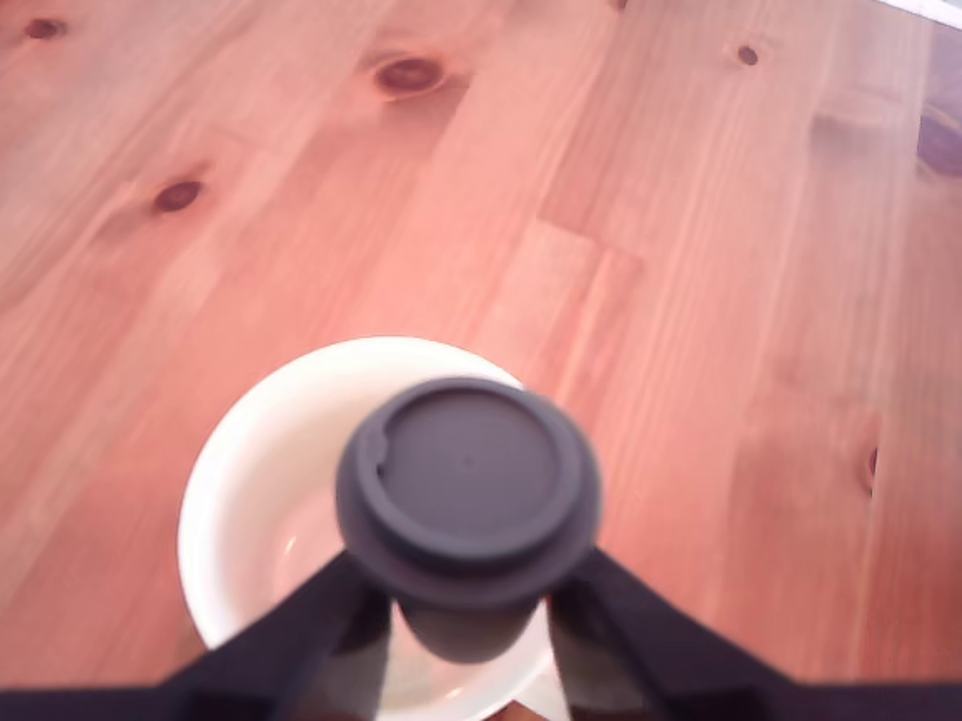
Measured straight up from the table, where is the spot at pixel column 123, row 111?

0.0 centimetres.

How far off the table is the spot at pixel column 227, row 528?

6.8 centimetres.

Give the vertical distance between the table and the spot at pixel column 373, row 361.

7.6 centimetres.

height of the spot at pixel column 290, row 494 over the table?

4.8 centimetres.

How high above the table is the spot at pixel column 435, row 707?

7.6 centimetres.

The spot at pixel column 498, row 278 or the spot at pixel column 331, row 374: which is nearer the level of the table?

The spot at pixel column 498, row 278.

